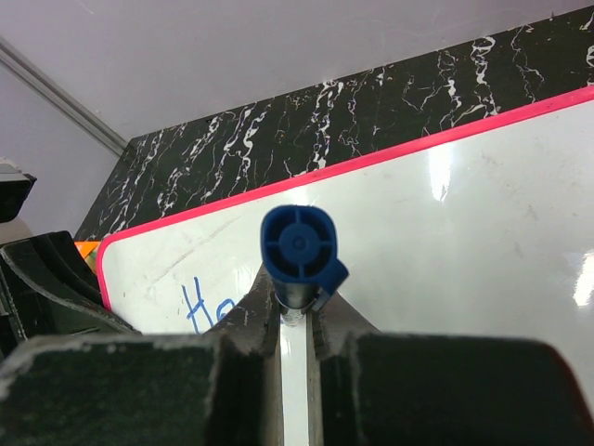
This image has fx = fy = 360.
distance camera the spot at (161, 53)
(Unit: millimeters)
About 598mm.
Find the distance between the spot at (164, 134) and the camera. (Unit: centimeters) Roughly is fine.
Estimated at 75cm.
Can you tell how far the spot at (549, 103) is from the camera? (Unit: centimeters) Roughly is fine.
The spot at (549, 103) sits about 16cm away.
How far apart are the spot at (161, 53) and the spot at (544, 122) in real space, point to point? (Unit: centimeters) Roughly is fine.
Roughly 60cm in a straight line.
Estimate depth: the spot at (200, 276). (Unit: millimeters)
Close to 246mm.
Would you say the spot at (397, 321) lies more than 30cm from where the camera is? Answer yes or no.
No.
